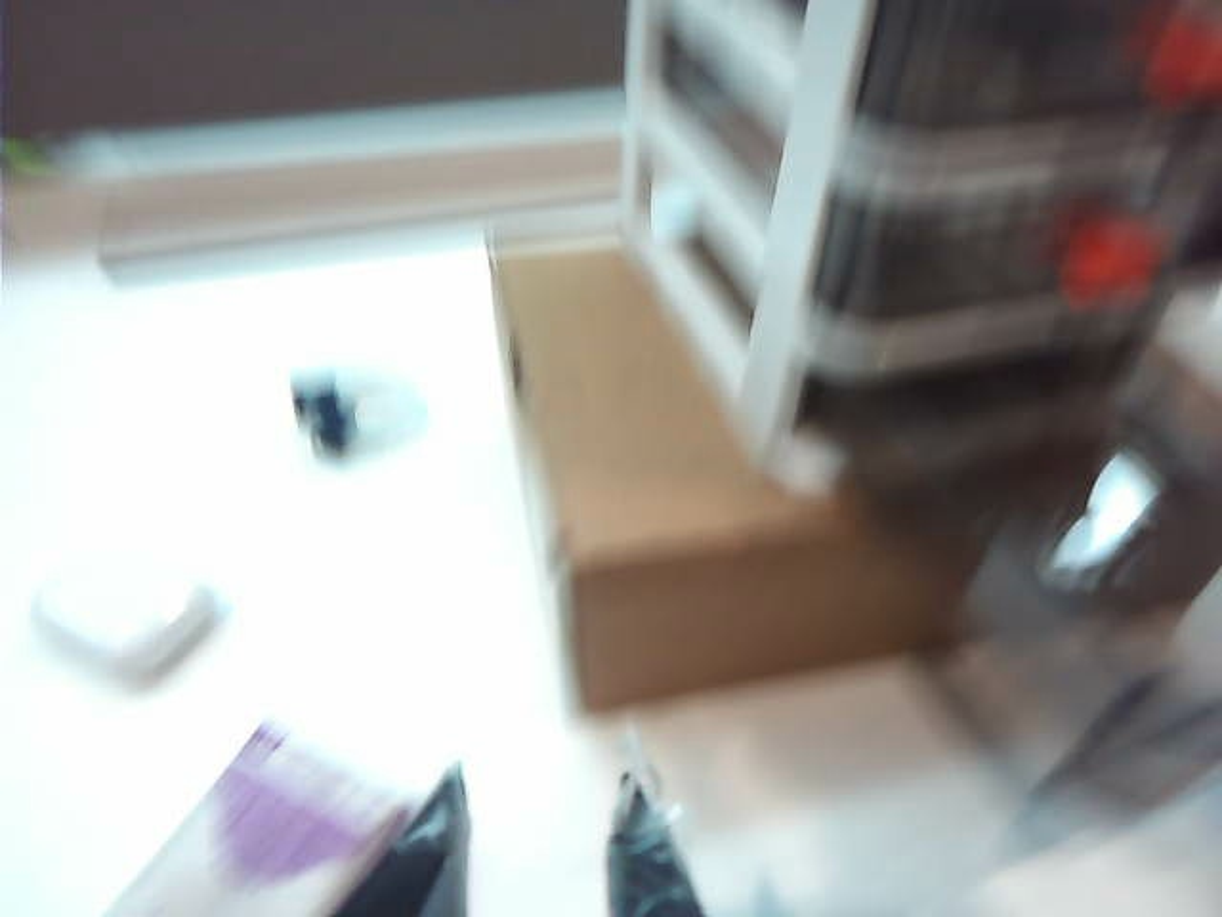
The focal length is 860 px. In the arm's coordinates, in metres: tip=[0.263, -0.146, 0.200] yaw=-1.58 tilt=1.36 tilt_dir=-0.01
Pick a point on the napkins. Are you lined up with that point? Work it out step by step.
Napkins: at (266, 824)
Where the gripper would land if it went straight down: below the picture
Gap right in the picture: about -0.086 m
Gap up in the picture: about 0.064 m
Picture right, in the arm's axes = (cos(yaw), sin(yaw)) = (cos(-1.58), sin(-1.58)) = (-0.009, -1.000)
Picture up, in the arm's axes = (-sin(yaw), cos(yaw)) = (1.000, -0.009)
Move = gap right * picture right + gap up * picture up = -0.086 * (-0.009, -1.000) + 0.064 * (1.000, -0.009) = (0.065, 0.085) m
Target = tip + move = (0.263, -0.146) + (0.065, 0.085) = (0.328, -0.061) m
Distance to move = sqrt(0.065^2 + 0.085^2) = 0.107 m
Lined up (within 0.02 m)? 0.107 >= 0.02, so no
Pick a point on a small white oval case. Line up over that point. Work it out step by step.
Small white oval case: at (125, 614)
Where the gripper would land if it went straight down: below the picture
Gap right in the picture: about -0.161 m
Gap up in the picture: about 0.140 m
Picture right, in the arm's axes = (cos(yaw), sin(yaw)) = (cos(-1.58), sin(-1.58)) = (-0.009, -1.000)
Picture up, in the arm's axes = (-sin(yaw), cos(yaw)) = (1.000, -0.009)
Move = gap right * picture right + gap up * picture up = -0.161 * (-0.009, -1.000) + 0.140 * (1.000, -0.009) = (0.141, 0.160) m
Target = tip + move = (0.263, -0.146) + (0.141, 0.160) = (0.404, 0.014) m
Distance to move = sqrt(0.141^2 + 0.160^2) = 0.213 m
Lined up before moving (within 0.02 m)? 0.213 >= 0.02, so no
